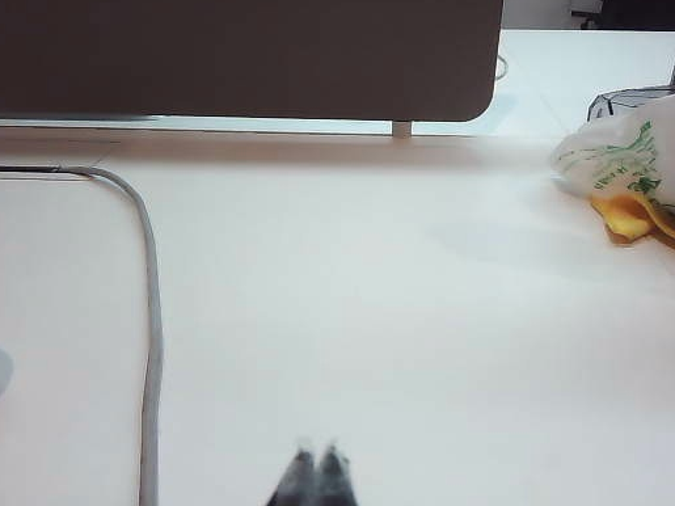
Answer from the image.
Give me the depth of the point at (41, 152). Somewhere near 28.2 inches.
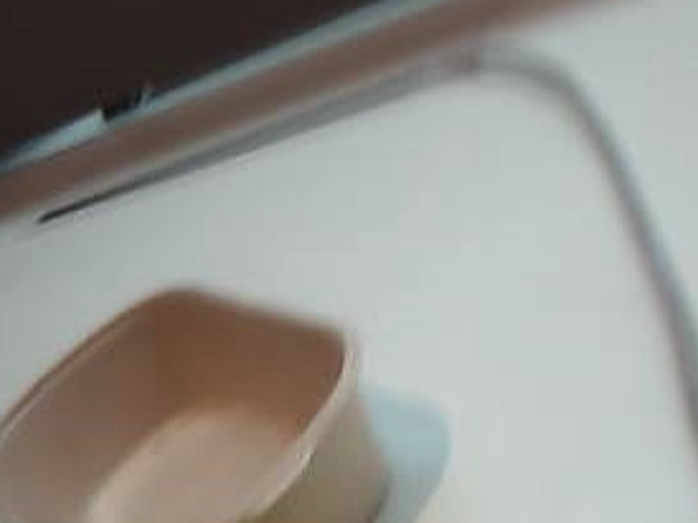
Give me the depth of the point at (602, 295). Somewhere near 14.9 inches.
